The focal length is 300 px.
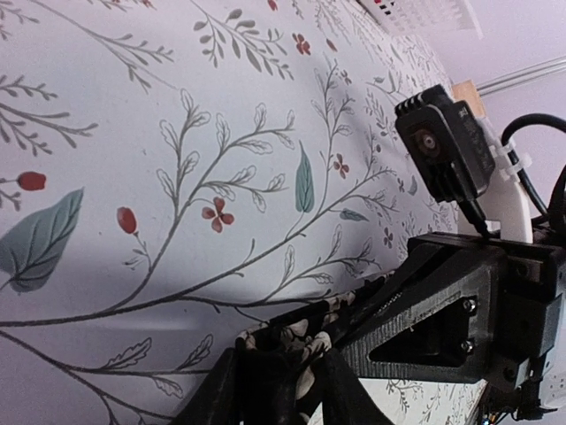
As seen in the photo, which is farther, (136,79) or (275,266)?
(275,266)

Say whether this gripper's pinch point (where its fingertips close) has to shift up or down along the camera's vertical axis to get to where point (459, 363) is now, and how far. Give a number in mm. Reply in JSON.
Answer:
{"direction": "down", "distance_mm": 21}

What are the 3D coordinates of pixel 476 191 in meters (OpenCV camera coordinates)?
(0.087, -0.007, 0.115)

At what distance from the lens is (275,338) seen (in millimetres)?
101

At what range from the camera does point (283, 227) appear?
126 mm

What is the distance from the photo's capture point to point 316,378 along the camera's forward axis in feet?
0.298

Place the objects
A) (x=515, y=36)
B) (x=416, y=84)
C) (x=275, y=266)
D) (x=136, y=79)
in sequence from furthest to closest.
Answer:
(x=515, y=36)
(x=416, y=84)
(x=275, y=266)
(x=136, y=79)

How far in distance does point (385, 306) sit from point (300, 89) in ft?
0.383

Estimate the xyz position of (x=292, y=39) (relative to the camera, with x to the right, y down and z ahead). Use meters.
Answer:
(0.007, -0.100, 0.160)

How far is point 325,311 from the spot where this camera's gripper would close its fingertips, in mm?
40

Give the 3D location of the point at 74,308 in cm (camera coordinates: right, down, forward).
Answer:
(-5.6, 2.7, 6.6)

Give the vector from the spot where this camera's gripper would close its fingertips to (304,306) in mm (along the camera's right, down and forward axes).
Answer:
(10, -9, 31)

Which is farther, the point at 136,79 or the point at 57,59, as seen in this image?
the point at 136,79

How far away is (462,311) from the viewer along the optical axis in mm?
113

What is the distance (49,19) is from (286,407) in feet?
0.489

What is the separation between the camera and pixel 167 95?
0.098 m

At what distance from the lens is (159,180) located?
0.300 feet

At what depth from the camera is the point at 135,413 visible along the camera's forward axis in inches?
2.71

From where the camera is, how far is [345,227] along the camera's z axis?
158mm

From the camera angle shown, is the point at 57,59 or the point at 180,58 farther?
the point at 180,58

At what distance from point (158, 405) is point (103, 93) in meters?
0.100

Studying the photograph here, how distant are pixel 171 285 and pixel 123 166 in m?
0.040

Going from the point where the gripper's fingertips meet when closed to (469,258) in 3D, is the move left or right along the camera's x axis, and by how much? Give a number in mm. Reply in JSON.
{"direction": "right", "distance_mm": 83}

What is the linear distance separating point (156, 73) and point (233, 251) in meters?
0.071

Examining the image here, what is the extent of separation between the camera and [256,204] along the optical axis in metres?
0.118

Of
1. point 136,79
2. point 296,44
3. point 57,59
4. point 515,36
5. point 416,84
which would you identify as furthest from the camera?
point 515,36

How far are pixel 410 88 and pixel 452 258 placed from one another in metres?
0.263
